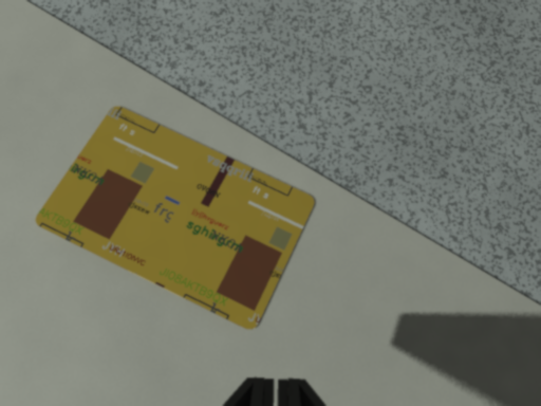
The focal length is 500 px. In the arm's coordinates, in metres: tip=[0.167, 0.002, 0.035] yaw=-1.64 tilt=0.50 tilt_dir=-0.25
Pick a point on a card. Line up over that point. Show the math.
Card: at (179, 216)
Where the gripper would land: (259, 394)
Offset right in the image ≈ -0.031 m
Offset up in the image ≈ 0.058 m
Image right, in the arm's axes = (cos(yaw), sin(yaw)) = (cos(-1.64), sin(-1.64)) = (-0.069, -0.998)
Image up, in the arm's axes = (-sin(yaw), cos(yaw)) = (0.998, -0.069)
Move = offset right × image right + offset up × image up = -0.031 × (-0.069, -0.998) + 0.058 × (0.998, -0.069) = (0.060, 0.027) m
Goal = tip + move = (0.167, 0.002) + (0.060, 0.027) = (0.227, 0.029) m
Length of the move = √(0.060² + 0.027²) = 0.066 m
Already lined up (within 0.02 m)? 0.066 ≥ 0.02, so no
